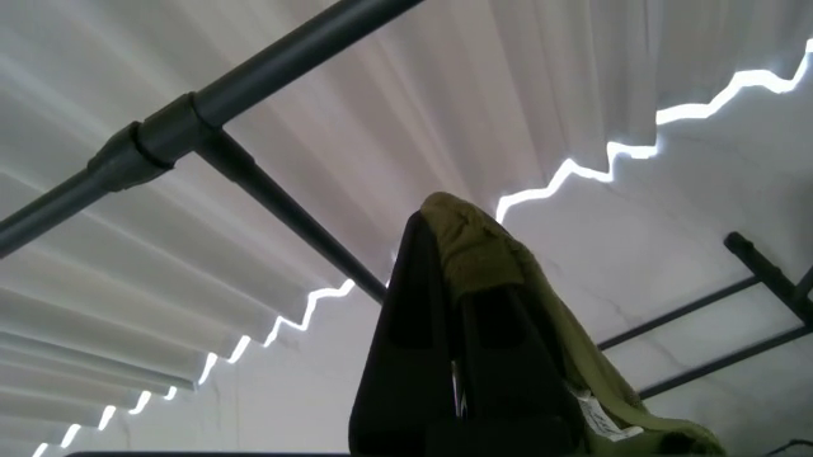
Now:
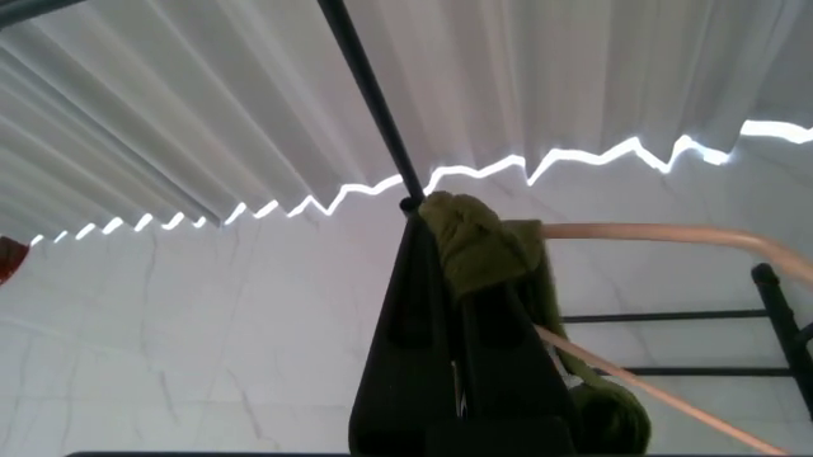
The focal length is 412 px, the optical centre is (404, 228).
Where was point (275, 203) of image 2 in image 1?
[246, 339]
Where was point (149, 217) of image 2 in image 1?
[112, 409]
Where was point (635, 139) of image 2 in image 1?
[569, 160]
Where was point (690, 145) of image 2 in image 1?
[618, 149]
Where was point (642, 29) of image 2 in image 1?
[538, 68]
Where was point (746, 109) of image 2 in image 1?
[653, 102]
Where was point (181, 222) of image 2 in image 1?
[149, 401]
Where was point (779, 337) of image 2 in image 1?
[779, 297]
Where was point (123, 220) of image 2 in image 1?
[81, 424]
